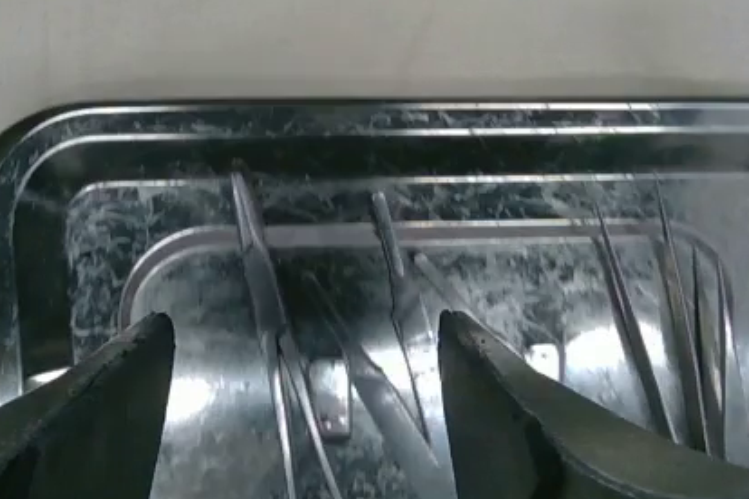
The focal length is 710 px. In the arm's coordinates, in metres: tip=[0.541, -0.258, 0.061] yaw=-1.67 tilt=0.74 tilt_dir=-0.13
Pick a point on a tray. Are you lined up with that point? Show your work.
Tray: pixel (29, 203)
Where the gripper would land, going straight down: (308, 280)
Offset right in the image ≈ -0.072 m
Offset up in the image ≈ 0.021 m
Image right, in the arm's axes = (cos(yaw), sin(yaw)) = (cos(-1.67), sin(-1.67)) = (-0.099, -0.995)
Image up, in the arm's axes = (-sin(yaw), cos(yaw)) = (0.995, -0.099)
Move = offset right * image right + offset up * image up = -0.072 * (-0.099, -0.995) + 0.021 * (0.995, -0.099) = (0.028, 0.070) m
Goal = tip + move = (0.541, -0.258) + (0.028, 0.070) = (0.569, -0.188) m
Distance to move = sqrt(0.028^2 + 0.070^2) = 0.075 m
Lined up (within 0.02 m)? 0.075 >= 0.02, so no
